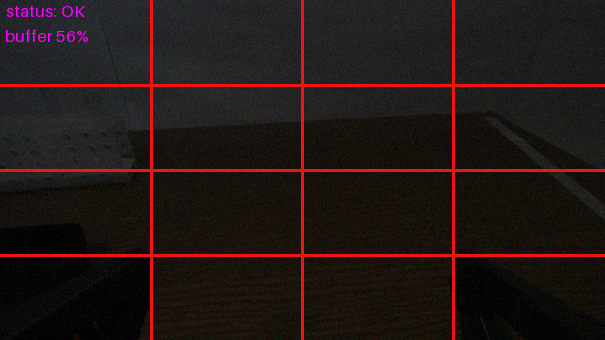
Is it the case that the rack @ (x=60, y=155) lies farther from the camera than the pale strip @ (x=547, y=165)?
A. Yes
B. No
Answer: B
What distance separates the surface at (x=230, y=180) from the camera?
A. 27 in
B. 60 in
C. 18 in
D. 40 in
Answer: C
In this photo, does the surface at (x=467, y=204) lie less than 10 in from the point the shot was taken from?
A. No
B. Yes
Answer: A
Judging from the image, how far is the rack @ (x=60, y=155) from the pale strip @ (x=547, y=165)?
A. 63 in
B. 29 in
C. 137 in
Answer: B
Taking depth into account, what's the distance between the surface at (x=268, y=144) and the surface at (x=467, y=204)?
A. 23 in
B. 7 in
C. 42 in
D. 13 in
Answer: D
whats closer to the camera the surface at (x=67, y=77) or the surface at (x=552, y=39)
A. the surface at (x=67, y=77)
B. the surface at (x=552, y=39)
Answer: A
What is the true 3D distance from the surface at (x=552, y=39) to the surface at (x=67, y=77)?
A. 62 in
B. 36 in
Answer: B
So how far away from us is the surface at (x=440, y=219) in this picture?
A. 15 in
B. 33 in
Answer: A
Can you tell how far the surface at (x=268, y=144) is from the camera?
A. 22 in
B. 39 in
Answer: A
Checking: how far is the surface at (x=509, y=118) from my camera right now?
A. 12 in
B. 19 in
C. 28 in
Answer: C
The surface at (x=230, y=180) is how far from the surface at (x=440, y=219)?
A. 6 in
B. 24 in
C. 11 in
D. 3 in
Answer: C
